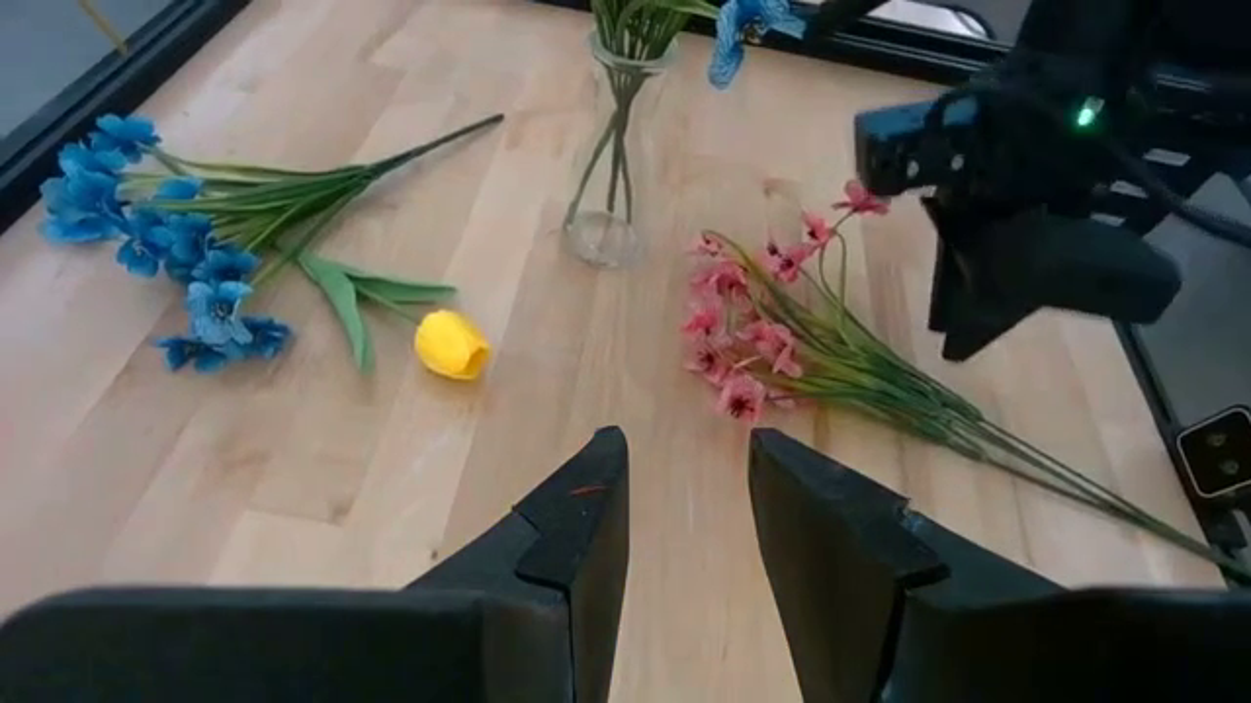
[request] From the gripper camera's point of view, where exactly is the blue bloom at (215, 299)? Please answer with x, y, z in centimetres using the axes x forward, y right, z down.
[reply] (31.9, -21.1, -3.0)
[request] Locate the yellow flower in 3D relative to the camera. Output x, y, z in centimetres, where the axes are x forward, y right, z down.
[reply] (33.5, -9.5, -0.7)
